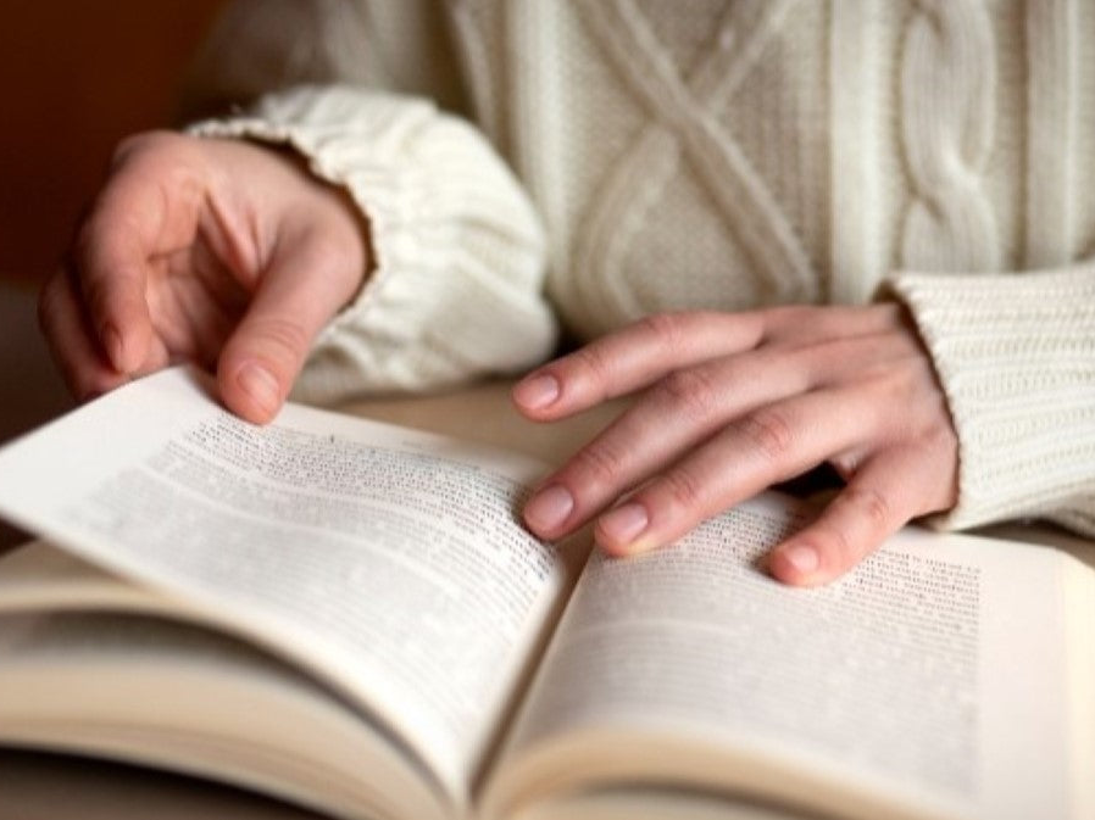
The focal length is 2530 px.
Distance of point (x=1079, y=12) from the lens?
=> around 75.0 centimetres
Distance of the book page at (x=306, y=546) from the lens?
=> around 50.5 centimetres
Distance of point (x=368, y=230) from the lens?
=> around 70.5 centimetres
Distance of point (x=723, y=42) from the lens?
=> around 79.6 centimetres
